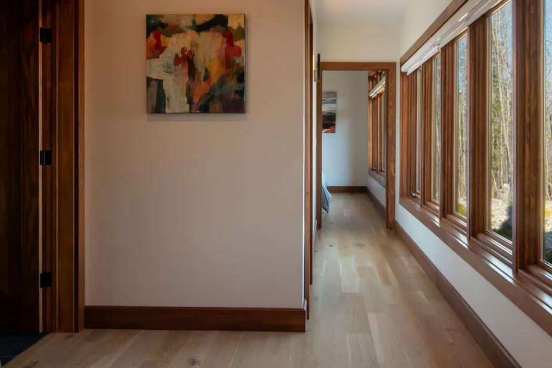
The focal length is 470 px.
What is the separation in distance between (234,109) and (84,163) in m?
0.99

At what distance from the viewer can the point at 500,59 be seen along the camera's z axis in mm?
2626

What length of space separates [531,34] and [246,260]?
2.04 meters

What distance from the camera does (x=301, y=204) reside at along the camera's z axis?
2.91 m

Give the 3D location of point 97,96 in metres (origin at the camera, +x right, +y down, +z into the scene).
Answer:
(-1.09, -0.55, 2.98)

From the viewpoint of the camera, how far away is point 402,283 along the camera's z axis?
152 inches

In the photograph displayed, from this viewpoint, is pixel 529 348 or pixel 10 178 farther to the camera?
pixel 10 178

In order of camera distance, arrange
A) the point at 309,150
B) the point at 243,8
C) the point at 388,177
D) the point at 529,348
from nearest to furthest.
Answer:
the point at 529,348, the point at 243,8, the point at 309,150, the point at 388,177

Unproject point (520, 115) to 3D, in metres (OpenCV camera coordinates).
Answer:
(1.21, -0.34, 2.20)

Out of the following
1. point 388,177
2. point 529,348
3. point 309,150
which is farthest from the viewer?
point 388,177

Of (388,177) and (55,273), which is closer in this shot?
(55,273)

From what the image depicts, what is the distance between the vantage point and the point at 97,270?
310 centimetres

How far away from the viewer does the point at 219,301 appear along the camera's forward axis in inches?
119

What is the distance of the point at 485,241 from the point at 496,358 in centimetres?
73

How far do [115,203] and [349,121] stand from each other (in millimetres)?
7493

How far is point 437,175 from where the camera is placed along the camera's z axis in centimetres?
438

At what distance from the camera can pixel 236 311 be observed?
3010mm

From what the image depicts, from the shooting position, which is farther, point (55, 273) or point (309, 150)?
point (309, 150)

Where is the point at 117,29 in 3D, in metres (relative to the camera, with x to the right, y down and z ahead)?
(-0.97, -0.96, 2.91)

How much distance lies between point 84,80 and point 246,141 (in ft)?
3.48

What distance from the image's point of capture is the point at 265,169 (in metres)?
2.91

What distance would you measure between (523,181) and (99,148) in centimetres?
245

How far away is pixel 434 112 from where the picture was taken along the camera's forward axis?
14.6ft
